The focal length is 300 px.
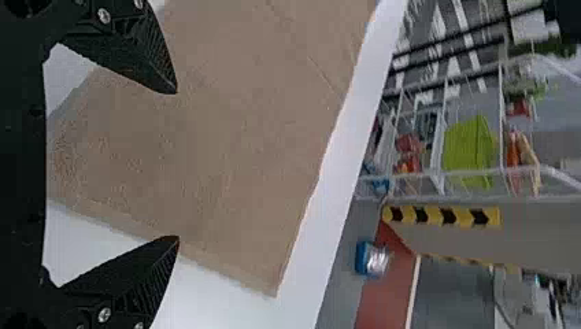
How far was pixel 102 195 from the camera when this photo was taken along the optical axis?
0.932 ft

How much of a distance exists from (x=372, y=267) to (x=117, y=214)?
197.1cm

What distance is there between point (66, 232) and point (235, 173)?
0.626ft

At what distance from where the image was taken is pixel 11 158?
9.2cm

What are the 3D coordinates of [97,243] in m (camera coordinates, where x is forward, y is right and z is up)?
(0.278, -0.186, -0.076)

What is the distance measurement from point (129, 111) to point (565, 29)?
2.204 metres

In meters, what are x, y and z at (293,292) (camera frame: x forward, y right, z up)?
(0.460, -0.002, -0.201)

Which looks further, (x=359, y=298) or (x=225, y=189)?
(x=359, y=298)

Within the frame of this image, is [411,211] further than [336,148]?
Yes

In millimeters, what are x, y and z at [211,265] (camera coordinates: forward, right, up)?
(362, -102, -125)

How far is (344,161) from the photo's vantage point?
594 mm

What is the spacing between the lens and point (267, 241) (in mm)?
432

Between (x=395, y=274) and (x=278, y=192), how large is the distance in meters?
2.367

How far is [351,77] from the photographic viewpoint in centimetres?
64.2

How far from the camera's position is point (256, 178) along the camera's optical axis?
16.83 inches

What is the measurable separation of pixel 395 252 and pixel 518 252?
85.7 cm

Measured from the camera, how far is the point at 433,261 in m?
3.243

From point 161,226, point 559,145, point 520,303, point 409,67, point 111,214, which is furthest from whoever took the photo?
point 520,303

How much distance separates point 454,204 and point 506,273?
4898 mm

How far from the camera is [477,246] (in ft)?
7.291

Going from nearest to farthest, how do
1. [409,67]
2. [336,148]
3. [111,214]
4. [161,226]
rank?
[111,214] → [161,226] → [336,148] → [409,67]

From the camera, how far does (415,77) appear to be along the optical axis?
3092 millimetres
